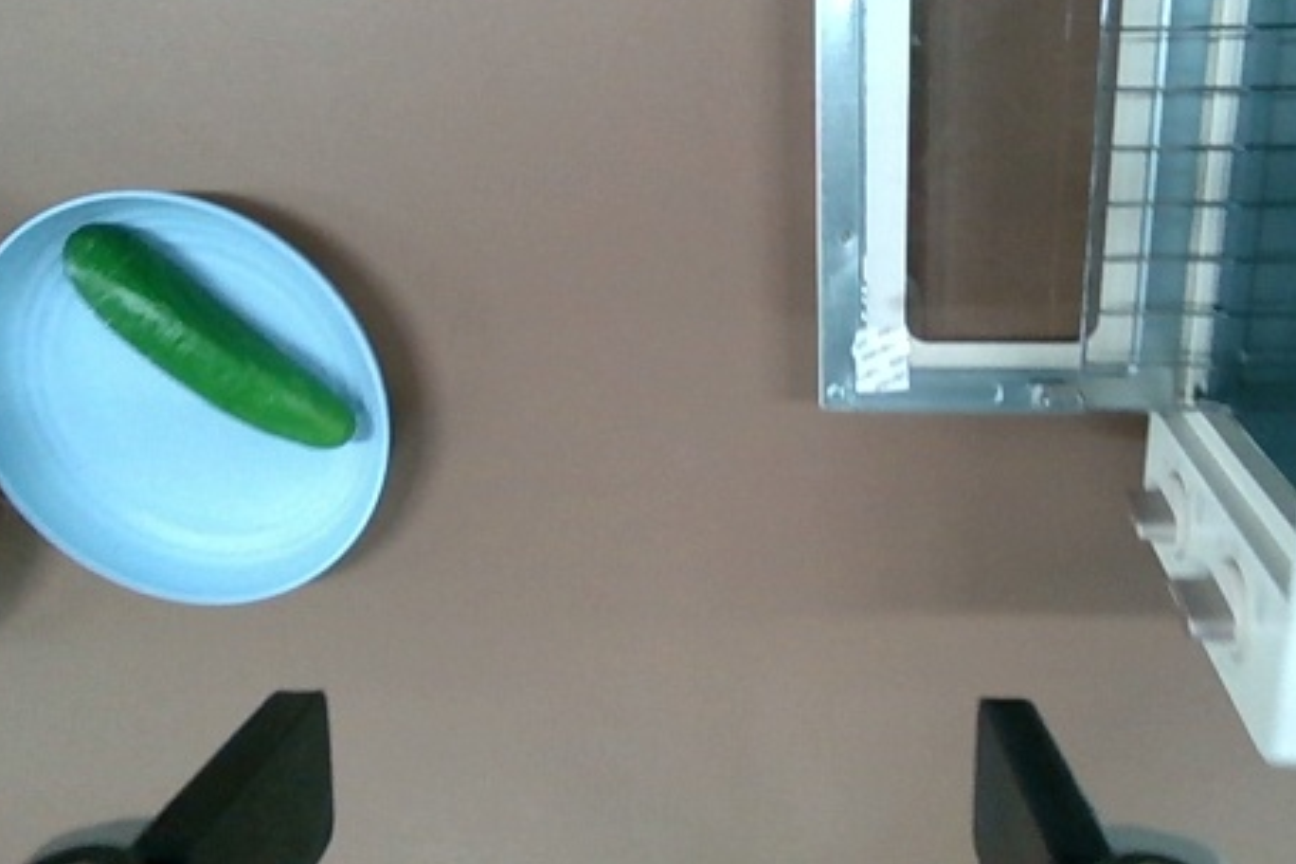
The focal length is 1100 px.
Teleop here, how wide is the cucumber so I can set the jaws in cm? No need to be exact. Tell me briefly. Something like 4 cm.
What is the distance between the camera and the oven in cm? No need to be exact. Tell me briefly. The depth is 46 cm.
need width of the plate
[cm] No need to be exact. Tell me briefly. That'd be about 23 cm.
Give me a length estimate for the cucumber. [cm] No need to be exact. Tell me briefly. Looks like 16 cm.
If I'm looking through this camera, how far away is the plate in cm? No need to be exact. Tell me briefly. It's roughly 60 cm from the lens.
